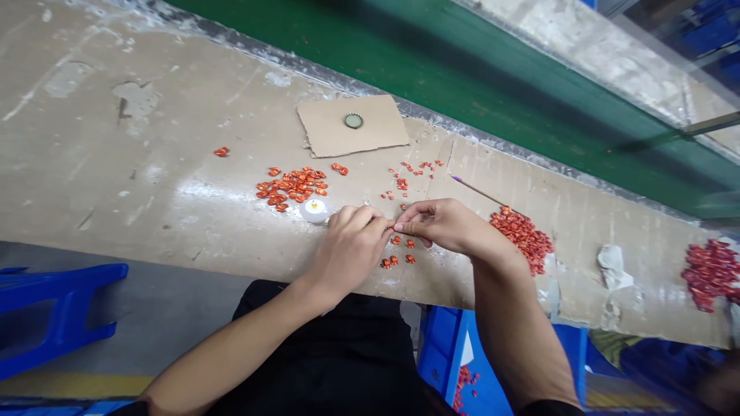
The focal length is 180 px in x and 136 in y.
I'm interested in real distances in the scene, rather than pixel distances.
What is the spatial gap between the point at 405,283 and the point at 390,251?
6.9 cm

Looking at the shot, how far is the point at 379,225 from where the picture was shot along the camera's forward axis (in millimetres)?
228

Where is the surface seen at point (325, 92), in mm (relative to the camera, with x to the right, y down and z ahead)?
(-64, -257, 291)

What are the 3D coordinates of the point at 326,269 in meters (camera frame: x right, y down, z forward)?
(-0.043, 0.085, 0.205)

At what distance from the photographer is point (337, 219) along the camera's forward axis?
242 mm

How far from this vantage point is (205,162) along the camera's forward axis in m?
0.24

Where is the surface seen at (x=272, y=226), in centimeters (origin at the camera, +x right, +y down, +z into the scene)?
(-12.5, 2.6, 24.6)

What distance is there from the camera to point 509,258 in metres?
0.18

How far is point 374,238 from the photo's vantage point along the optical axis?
210mm

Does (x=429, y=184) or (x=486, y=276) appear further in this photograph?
(x=429, y=184)

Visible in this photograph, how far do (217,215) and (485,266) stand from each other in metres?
0.33

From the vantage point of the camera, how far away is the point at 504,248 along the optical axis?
0.615ft

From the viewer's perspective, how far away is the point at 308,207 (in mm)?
180

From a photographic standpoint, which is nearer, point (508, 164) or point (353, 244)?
point (353, 244)

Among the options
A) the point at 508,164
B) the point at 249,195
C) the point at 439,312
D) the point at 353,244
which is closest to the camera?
the point at 353,244

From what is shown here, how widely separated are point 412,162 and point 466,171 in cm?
11.3

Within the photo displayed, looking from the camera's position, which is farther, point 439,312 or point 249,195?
point 439,312

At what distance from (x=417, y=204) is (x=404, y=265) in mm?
129

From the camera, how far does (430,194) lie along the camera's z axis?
0.31 metres

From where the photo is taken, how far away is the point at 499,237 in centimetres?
19.7

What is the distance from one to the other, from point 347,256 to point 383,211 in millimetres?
122

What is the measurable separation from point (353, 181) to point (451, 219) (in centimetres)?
15.8

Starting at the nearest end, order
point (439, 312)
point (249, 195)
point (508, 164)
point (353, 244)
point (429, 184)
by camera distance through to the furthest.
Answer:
point (353, 244)
point (249, 195)
point (429, 184)
point (508, 164)
point (439, 312)
